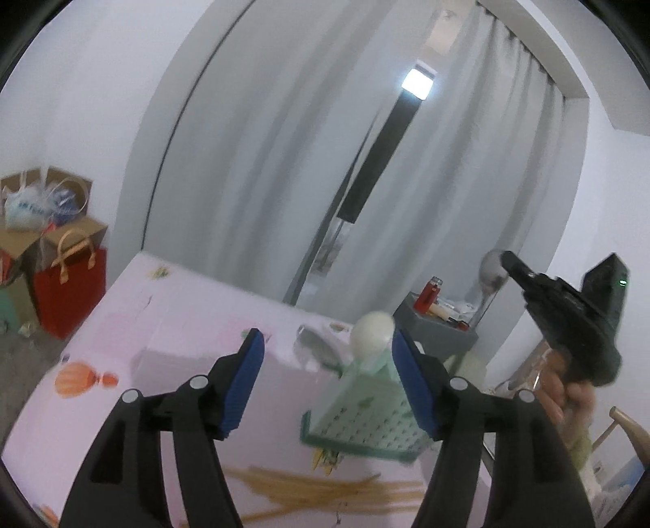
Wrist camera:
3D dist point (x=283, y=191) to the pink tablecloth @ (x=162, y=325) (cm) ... 82
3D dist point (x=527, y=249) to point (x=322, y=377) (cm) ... 150
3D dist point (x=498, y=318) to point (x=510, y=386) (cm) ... 53
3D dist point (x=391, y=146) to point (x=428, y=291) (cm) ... 71
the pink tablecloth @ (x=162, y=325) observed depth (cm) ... 31
